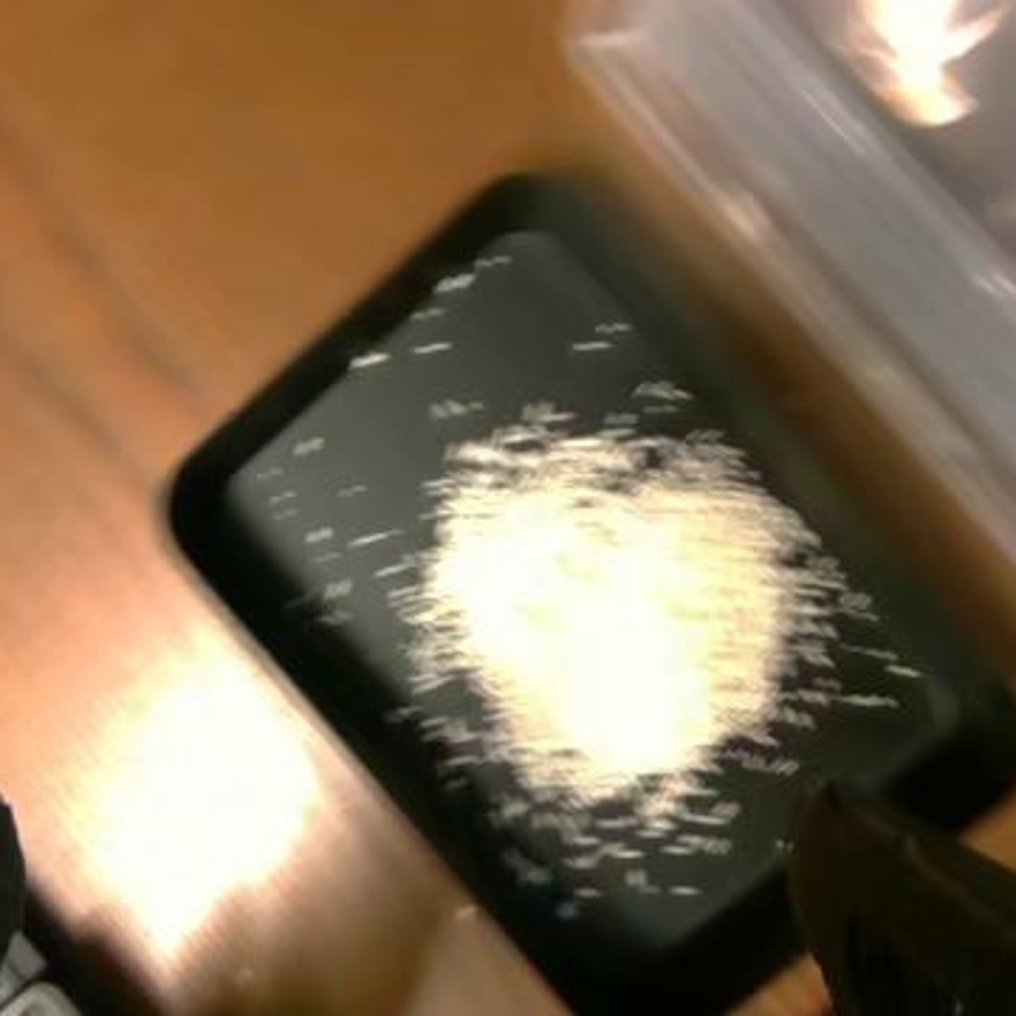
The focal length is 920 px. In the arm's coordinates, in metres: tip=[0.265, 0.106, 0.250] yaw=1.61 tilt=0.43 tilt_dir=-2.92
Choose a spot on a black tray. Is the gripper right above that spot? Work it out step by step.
Black tray: at (520, 323)
Where the gripper would land: (450, 576)
Error right in the picture ≈ 0.026 m
Error up in the picture ≈ 0.097 m
Picture right, in the arm's axes = (cos(yaw), sin(yaw)) = (cos(1.61), sin(1.61)) = (-0.039, 0.999)
Picture up, in the arm's axes = (-sin(yaw), cos(yaw)) = (-0.999, -0.039)
Move = error right × picture right + error up × picture up = 0.026 × (-0.039, 0.999) + 0.097 × (-0.999, -0.039) = (-0.098, 0.022) m
New position = tip + move = (0.265, 0.106) + (-0.098, 0.022) = (0.167, 0.128) m
Distance to move = √((-0.098)² + 0.022²) = 0.100 m
Lined up (within 0.02 m)? 0.100 ≥ 0.02, so no
